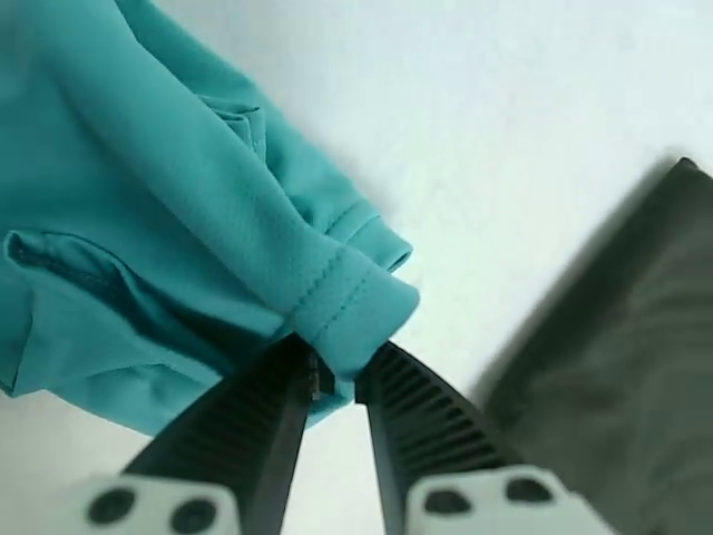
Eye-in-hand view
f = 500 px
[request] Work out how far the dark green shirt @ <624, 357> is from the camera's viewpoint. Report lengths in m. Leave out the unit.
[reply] 0.207
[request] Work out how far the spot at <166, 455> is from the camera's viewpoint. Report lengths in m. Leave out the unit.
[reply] 0.084
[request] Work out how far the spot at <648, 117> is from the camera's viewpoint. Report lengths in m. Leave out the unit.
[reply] 0.207
